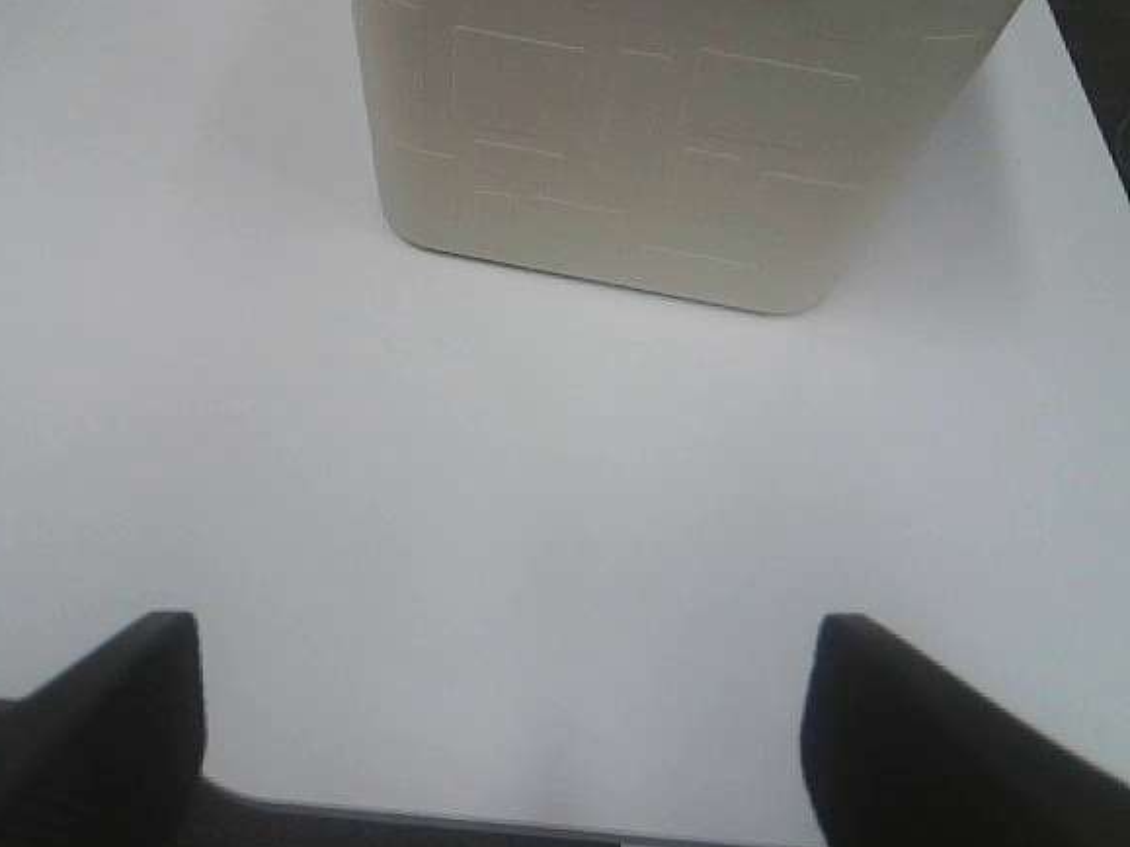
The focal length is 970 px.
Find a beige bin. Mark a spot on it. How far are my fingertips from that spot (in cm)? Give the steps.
Where the fingertips would meet: pixel (507, 682), depth ≈ 12.0 cm
Beige bin: pixel (660, 131), depth ≈ 30.9 cm
Forward = object depth - fingertip depth = 30.9 - 12.0 = 18.9 cm
Right of the fingertips ≈ 4.9 cm
Down from the fingertips ≈ -12.5 cm
Distance = sqrt(forward^2 + right^2 + down^2) = sqrt(18.9^2 + 4.9^2 + (-12.5)^2) = 23.2 cm
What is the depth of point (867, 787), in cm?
10.4
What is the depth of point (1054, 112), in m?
0.490
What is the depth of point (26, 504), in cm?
31.5
